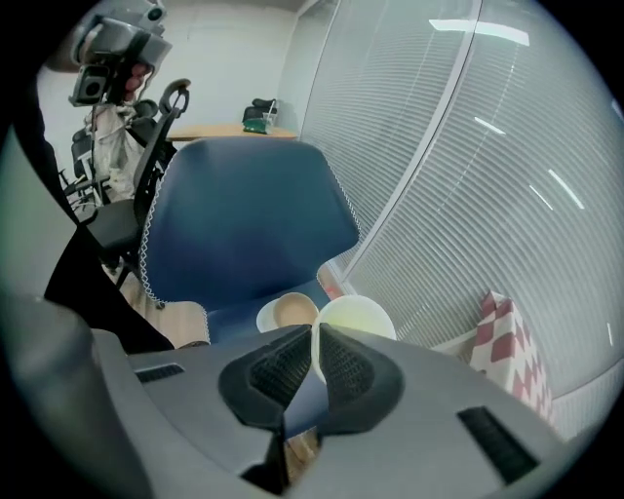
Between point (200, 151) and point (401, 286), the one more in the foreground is point (200, 151).
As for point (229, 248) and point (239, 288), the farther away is point (239, 288).
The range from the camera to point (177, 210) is 7.0 inches.
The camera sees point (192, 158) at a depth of 6.6 inches.
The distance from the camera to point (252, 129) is 27.0 inches.
